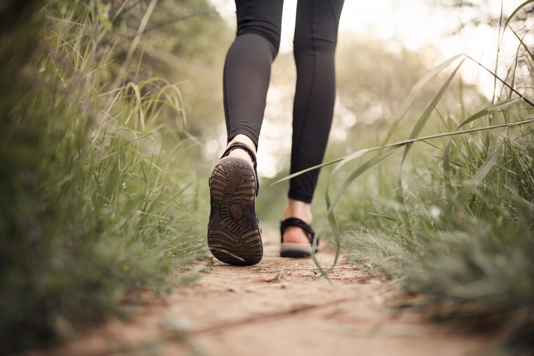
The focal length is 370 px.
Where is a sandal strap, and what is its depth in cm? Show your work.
Position in the image: (250, 154)
Endpoints: (234, 142), (259, 190)
Size in pixels = √((259 − 234)² + (190 − 142)²) = 54 px
True size ≈ 10.9 cm
Distance = focal length × true size / size in pixels = 370 × 10.9 / 54 = 74.7 cm
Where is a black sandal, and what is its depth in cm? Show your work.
Position in the image: (234, 210)
Endpoints: (233, 143), (235, 263)
Size in pixels = √((235 − 233)² + (263 − 143)²) = 120 px
True size ≈ 23.6 cm
Distance = focal length × true size / size in pixels = 370 × 23.6 / 120 = 72.8 cm
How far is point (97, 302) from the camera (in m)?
0.409
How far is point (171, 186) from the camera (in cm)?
92.3
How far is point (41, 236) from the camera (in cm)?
43.6
